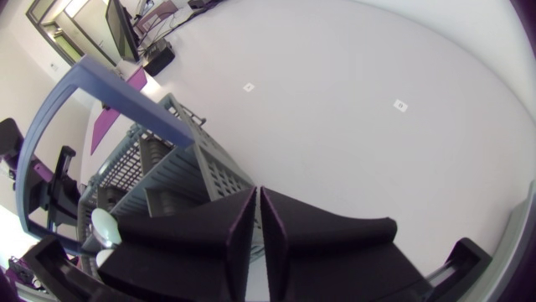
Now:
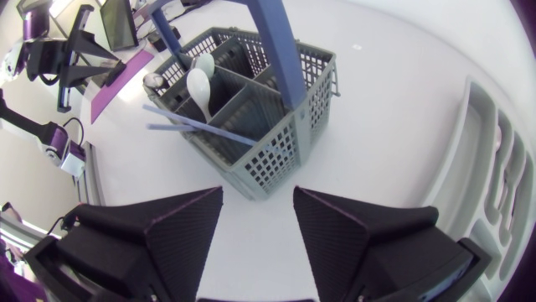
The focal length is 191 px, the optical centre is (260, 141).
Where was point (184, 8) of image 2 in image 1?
[191, 12]
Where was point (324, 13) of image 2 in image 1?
[355, 27]
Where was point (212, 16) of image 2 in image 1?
[213, 26]
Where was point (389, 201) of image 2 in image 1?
out of view
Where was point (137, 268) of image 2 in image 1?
on the gripper
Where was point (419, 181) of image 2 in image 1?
out of view
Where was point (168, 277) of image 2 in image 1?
on the gripper
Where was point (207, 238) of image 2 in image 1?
on the gripper
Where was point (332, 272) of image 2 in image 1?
on the gripper
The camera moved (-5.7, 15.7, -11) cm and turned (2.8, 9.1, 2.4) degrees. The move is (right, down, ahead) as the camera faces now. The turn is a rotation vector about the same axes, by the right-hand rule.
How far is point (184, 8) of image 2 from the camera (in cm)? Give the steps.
Same point in image 1: (191, 12)
Lens distortion: too large to triangulate
Estimated depth: about 86.0 cm
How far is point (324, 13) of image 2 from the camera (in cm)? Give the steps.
Same point in image 1: (355, 27)
Lens distortion: too large to triangulate
Estimated depth: about 44.1 cm
